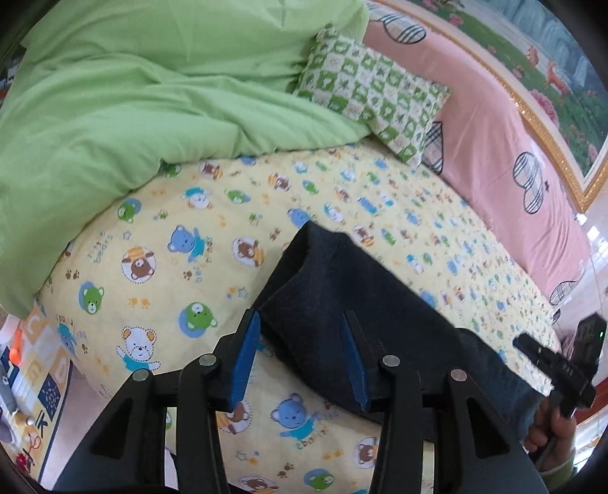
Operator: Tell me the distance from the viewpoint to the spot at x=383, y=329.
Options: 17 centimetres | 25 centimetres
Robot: 17 centimetres
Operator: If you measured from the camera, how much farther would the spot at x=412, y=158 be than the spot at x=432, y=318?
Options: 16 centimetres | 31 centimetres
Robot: 31 centimetres
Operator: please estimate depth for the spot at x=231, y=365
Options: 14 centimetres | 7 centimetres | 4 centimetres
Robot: 7 centimetres
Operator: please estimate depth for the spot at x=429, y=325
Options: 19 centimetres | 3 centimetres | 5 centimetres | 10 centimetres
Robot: 19 centimetres
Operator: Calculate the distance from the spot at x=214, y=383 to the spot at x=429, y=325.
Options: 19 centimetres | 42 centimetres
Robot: 19 centimetres
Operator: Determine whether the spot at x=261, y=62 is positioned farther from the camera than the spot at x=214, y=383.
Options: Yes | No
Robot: Yes
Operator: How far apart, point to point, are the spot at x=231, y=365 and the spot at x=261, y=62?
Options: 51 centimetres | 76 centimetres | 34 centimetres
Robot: 51 centimetres
